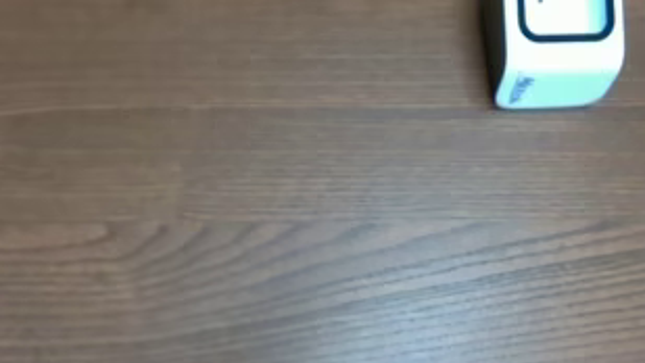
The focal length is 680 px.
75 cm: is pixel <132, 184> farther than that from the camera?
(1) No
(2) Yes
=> 1
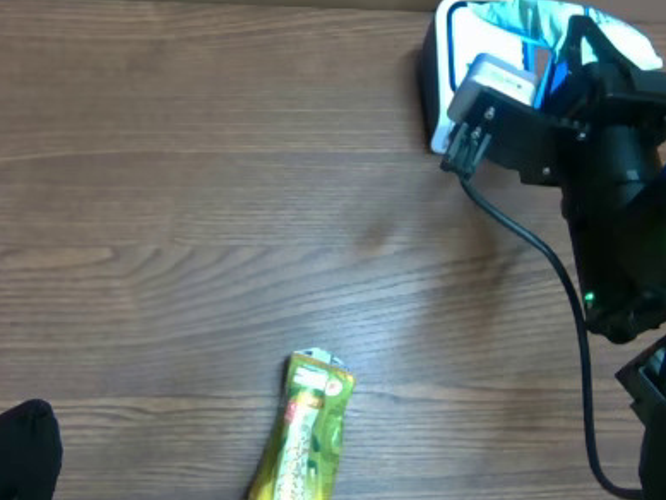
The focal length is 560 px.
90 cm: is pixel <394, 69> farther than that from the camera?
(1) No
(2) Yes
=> 1
